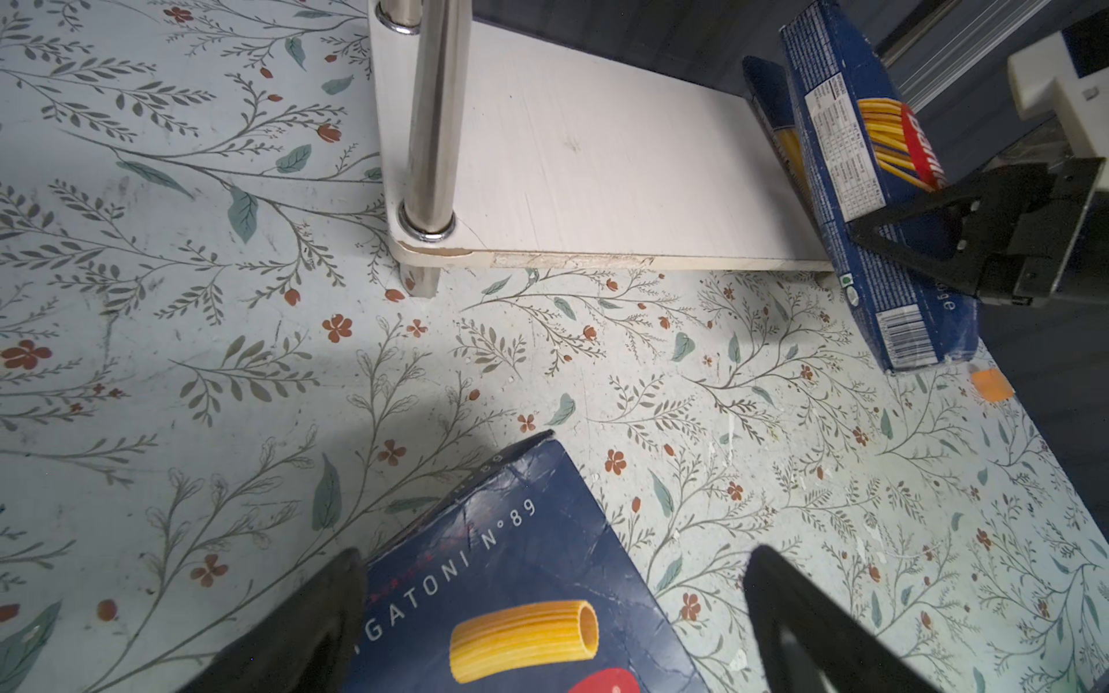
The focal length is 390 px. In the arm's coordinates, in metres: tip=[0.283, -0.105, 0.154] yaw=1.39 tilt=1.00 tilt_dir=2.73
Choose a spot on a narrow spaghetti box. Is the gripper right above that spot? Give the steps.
Narrow spaghetti box: pixel (872, 164)
Spot straight below the gripper: (486, 571)
Offset right in the picture ≈ 0.239 m
Offset up in the picture ≈ 0.235 m
Picture right, in the arm's axes = (cos(yaw), sin(yaw)) = (cos(1.39), sin(1.39)) = (0.180, 0.984)
Picture up, in the arm's axes = (-sin(yaw), cos(yaw)) = (-0.984, 0.180)
Move = offset right × picture right + offset up × picture up = 0.239 × (0.180, 0.984) + 0.235 × (-0.984, 0.180) = (-0.188, 0.277) m
Target = tip + move = (0.283, -0.105) + (-0.188, 0.277) = (0.095, 0.172) m
Length of the move = √((-0.188)² + 0.277²) = 0.335 m
Lined up (within 0.02 m)? 0.335 ≥ 0.02, so no
